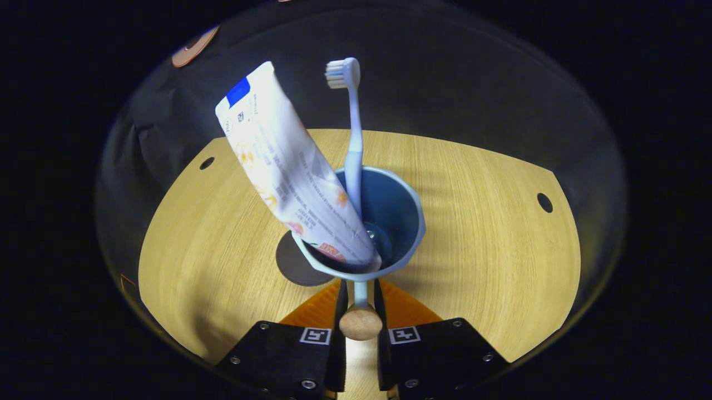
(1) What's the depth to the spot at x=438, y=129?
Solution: Estimated at 31.3 centimetres.
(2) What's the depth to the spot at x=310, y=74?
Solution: Estimated at 22.9 centimetres.
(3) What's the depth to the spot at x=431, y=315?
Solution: Estimated at 7.0 centimetres.
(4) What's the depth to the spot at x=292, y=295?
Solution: Estimated at 18.5 centimetres.
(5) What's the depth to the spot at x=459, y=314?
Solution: Estimated at 15.1 centimetres.
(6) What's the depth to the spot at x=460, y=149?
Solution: Estimated at 31.8 centimetres.
